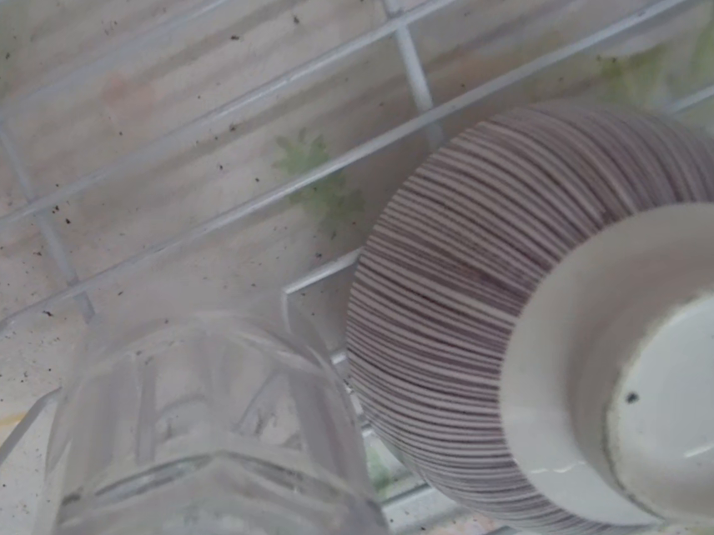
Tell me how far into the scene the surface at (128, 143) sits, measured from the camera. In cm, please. It's 16.8 cm away.
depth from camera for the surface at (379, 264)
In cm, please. Estimated at 16.1 cm.
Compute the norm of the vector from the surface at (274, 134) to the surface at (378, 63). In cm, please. About 3.7 cm.
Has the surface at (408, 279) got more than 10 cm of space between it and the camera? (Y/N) Y
